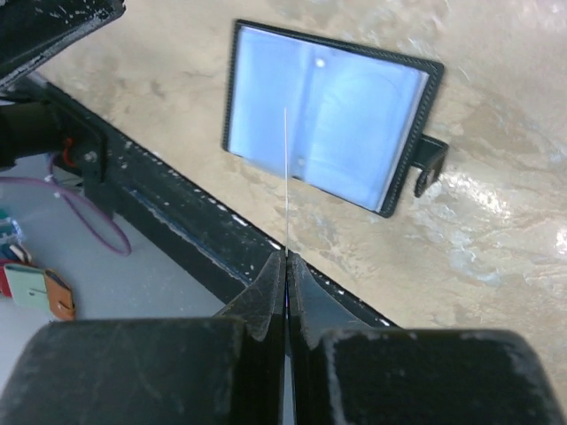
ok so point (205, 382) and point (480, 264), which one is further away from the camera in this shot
point (480, 264)
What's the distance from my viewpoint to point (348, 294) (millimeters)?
294 mm
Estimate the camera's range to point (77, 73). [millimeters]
400 mm
